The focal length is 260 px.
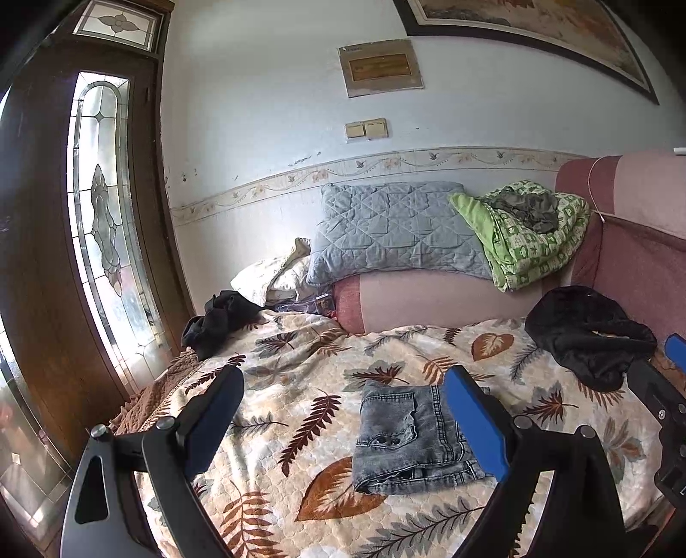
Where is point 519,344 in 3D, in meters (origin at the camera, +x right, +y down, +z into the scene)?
(0.468, 0.129, 0.575)

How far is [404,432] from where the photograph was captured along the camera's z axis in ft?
1.190

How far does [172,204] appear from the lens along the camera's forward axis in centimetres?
111.0

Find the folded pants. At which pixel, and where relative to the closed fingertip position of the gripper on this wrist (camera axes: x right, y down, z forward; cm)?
(412, 434), offset (10.5, 17.2, 21.4)

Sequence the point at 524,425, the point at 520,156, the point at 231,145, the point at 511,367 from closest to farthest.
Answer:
1. the point at 524,425
2. the point at 511,367
3. the point at 520,156
4. the point at 231,145

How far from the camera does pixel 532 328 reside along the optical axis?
0.562m

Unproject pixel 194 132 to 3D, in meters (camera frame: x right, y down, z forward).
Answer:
(-0.771, -0.850, 1.023)

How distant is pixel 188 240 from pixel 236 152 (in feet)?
1.766

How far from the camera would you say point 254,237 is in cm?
116.0

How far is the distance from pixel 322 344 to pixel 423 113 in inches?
37.98

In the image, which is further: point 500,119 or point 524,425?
point 500,119

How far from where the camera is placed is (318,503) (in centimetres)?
29.1

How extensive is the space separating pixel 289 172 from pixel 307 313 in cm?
61.8

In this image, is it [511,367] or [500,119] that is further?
[500,119]

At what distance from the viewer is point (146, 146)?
89.7 cm

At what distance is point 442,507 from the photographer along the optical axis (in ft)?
0.830

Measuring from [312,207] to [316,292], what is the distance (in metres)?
0.406

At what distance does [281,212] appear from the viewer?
109.7 centimetres
